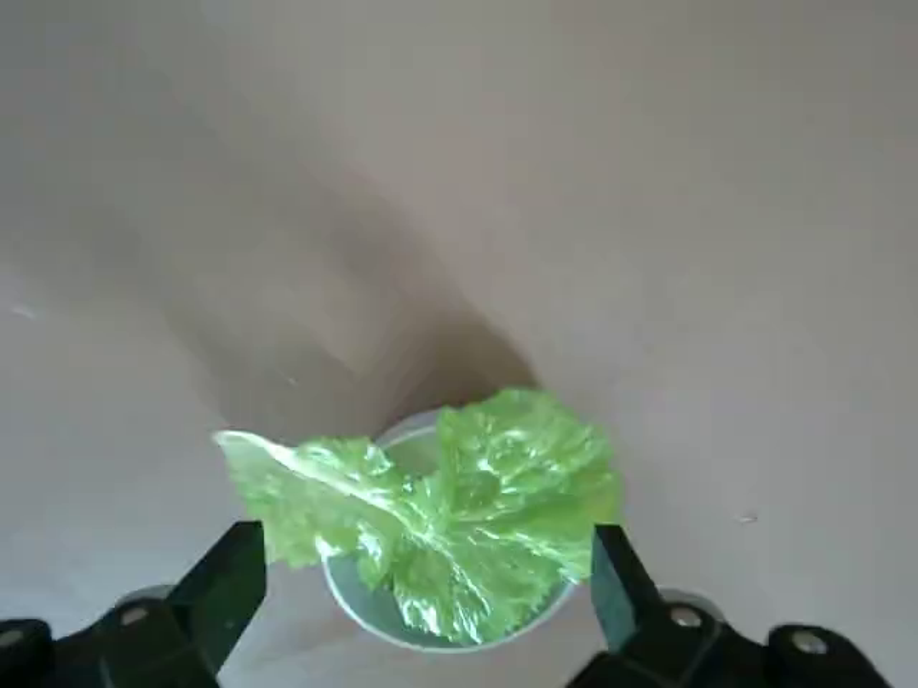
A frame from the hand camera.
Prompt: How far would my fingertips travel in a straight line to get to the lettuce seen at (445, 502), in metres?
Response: 0.059 m

